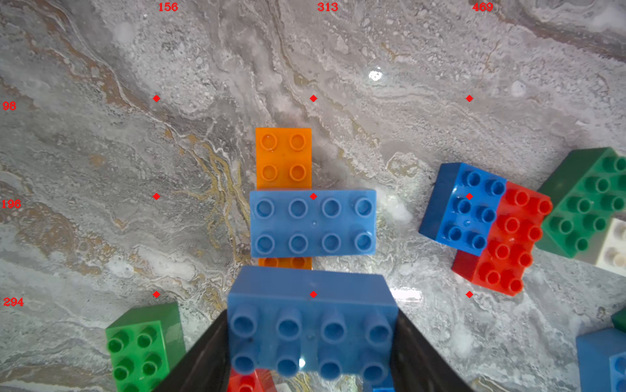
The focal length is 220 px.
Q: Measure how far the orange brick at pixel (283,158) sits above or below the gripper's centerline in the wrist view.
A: up 4.8 cm
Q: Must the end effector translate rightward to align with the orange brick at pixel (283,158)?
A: nope
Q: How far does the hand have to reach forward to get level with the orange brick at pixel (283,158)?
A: 5.6 cm
